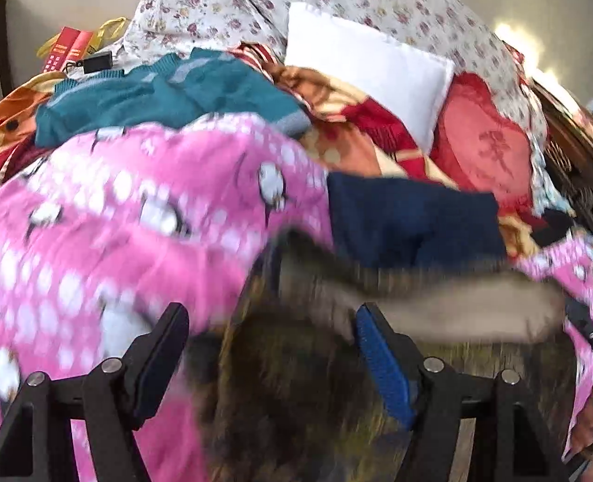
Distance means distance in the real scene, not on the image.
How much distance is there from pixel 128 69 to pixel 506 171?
938 mm

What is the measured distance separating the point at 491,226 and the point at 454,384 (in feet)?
1.18

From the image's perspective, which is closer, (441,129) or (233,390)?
(233,390)

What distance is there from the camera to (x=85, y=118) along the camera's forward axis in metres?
0.27

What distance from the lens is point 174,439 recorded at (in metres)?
0.13

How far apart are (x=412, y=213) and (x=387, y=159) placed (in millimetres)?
215

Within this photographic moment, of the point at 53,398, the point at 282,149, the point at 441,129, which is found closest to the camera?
the point at 53,398

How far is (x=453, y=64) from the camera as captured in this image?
1.746ft

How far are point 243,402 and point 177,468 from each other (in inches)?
2.93

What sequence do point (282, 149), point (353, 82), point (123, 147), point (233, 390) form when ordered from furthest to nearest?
point (353, 82), point (282, 149), point (123, 147), point (233, 390)

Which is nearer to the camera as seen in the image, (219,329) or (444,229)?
(219,329)

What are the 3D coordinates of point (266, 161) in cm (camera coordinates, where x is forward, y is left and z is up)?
(26.8, 2.9, 7.7)

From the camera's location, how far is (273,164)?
0.902ft

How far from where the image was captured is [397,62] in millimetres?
502

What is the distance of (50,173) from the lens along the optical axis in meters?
0.20

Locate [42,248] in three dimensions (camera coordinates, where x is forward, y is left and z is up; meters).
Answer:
(0.132, 0.165, -0.007)

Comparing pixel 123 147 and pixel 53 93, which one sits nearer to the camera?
pixel 123 147

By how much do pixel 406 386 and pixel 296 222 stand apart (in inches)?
9.18

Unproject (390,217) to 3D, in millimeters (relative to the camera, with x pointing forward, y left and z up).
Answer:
(281, -96, 24)

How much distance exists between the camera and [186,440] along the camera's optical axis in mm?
136

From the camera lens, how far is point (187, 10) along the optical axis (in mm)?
465

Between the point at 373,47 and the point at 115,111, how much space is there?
1.676 feet

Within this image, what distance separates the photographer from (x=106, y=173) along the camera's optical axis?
20.2 centimetres
